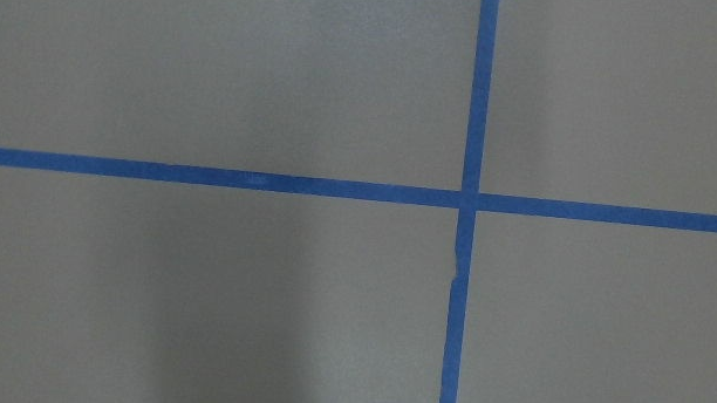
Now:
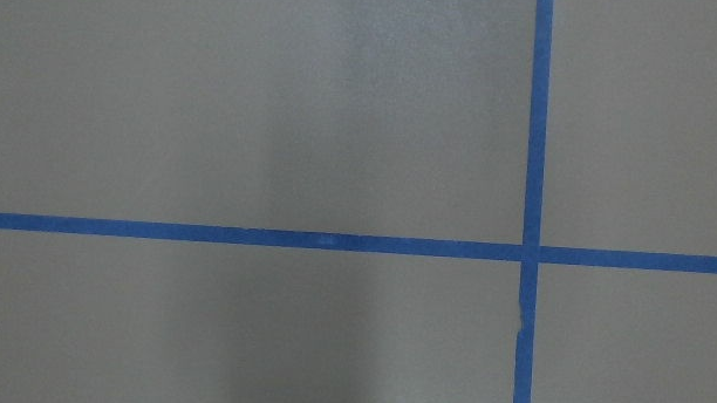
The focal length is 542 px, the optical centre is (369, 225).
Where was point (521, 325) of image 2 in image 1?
[456, 273]
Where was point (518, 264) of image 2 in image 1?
[455, 211]
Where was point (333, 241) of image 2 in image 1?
[264, 182]
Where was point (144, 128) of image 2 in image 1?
[59, 50]
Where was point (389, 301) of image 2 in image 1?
[322, 246]
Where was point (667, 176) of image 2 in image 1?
[610, 125]
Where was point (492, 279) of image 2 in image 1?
[429, 226]
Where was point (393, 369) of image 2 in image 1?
[324, 315]
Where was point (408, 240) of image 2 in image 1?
[343, 183]
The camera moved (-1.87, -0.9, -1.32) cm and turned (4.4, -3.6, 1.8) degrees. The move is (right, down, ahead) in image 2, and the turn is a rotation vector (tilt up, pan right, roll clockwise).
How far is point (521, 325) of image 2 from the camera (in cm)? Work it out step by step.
Same point in image 1: (456, 273)
Lens distortion: small
With the camera's turn undone = (456, 273) rotated by (-4.4, 3.6, -1.8) degrees = (495, 313)
Disparity in x = 495 − 521 = -26 px
Pixels from centre = 495 − 369 = 126 px
Depth = (focal length × move right − pixels from centre × move ahead) ÷ disparity = (542 × (-1.87) − 126 × (-1.32)) ÷ (-26) = (-1013.54 − (-166.32)) ÷ (-26) = -847.22 ÷ (-26) = 32.6 cm
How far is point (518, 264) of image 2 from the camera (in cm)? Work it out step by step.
Same point in image 1: (455, 211)
Lens distortion: small
With the camera's turn undone = (455, 211) rotated by (-4.4, 3.6, -1.8) degrees = (491, 249)
Disparity in x = 491 − 518 = -27 px
Pixels from centre = 491 − 369 = 122 px
Depth = (focal length × move right − pixels from centre × move ahead) ÷ disparity = (542 × (-1.87) − 122 × (-1.32)) ÷ (-27) = (-1013.54 − (-161.04)) ÷ (-27) = -852.5 ÷ (-27) = 31.6 cm
